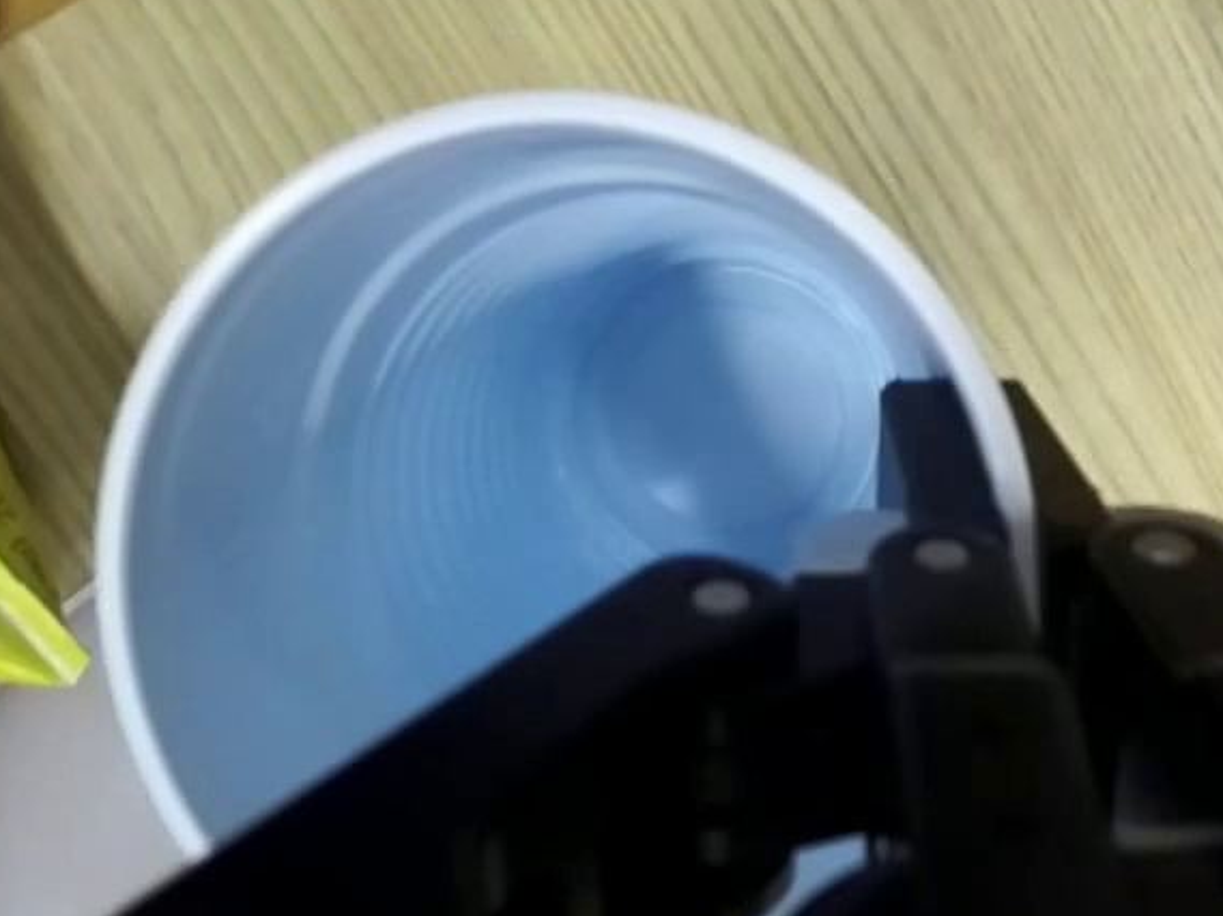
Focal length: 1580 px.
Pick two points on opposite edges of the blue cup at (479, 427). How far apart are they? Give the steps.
True size ~ 8.9 cm
Edges: (97, 553), (930, 279)
Apparent size = sqrt((930 - 97)**2 + (553 - 279)**2) = 877 px
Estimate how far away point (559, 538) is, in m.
0.25
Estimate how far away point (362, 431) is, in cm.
20.4
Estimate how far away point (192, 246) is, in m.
0.30
